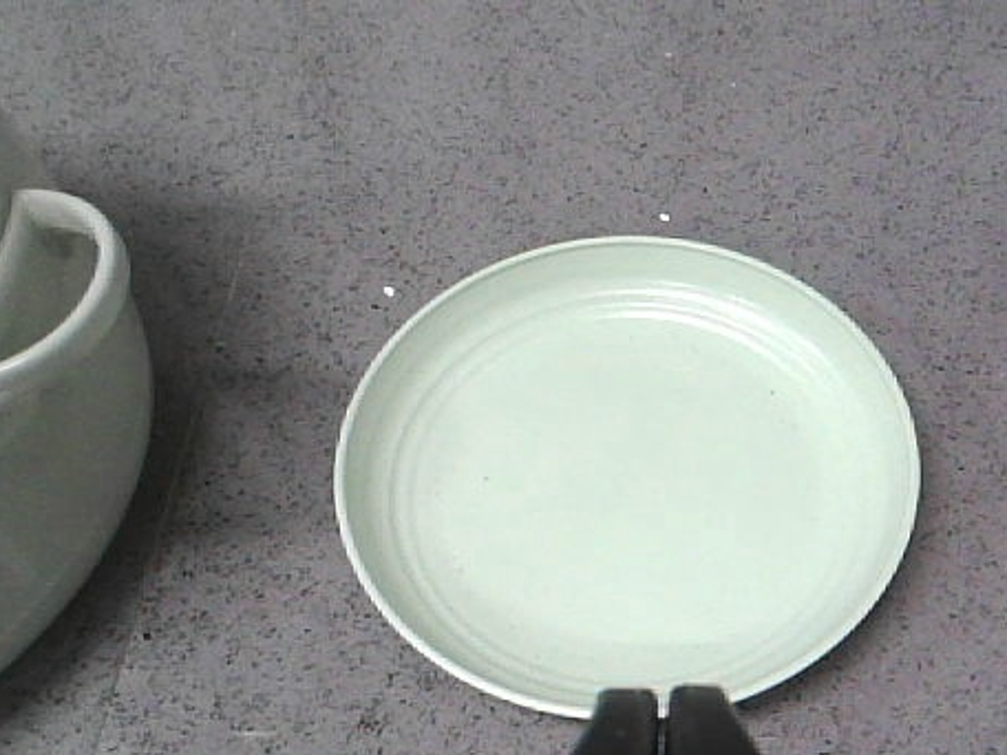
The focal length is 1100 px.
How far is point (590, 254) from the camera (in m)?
0.42
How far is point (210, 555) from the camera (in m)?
0.38
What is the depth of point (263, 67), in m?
0.52
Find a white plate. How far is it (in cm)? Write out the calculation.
Pixel: (628, 462)
Edge pixels: (336, 506), (915, 441)
Size in the image = √((915 - 336)² + (506 - 441)²) = 583 px
Real size ≈ 19.2 cm
Distance = focal length × real size / size in the image = 1100 × 19.2 / 583 = 36.2 cm
